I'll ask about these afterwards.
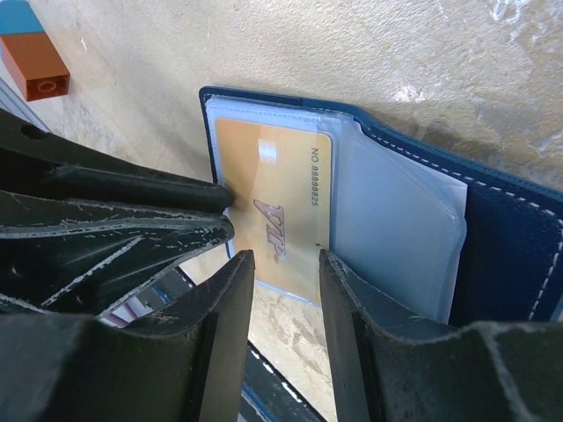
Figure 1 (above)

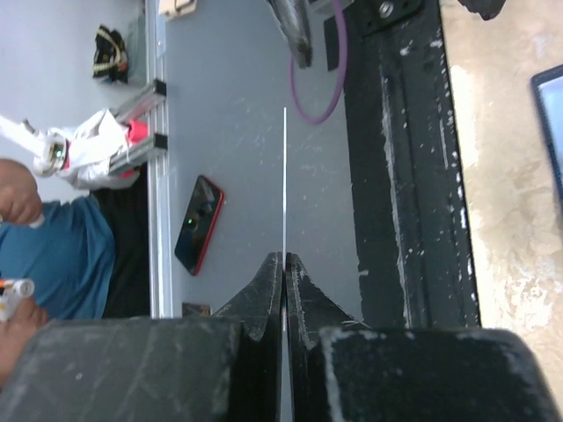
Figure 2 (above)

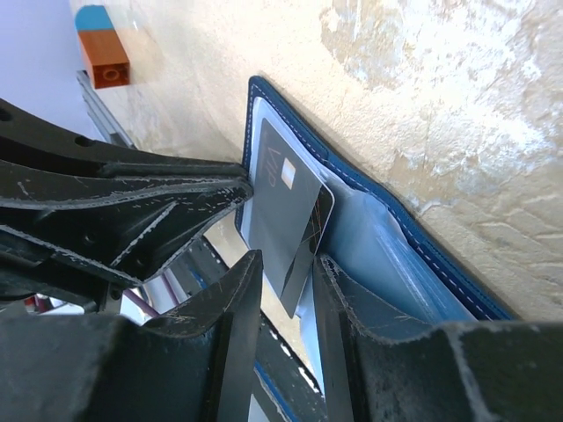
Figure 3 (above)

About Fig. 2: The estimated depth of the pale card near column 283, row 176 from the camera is 44.8 cm.
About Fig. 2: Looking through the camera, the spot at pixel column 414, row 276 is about 33.0 cm away.
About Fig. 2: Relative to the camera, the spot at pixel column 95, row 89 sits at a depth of 222.4 cm.
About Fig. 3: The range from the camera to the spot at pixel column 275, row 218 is 15.9 cm.
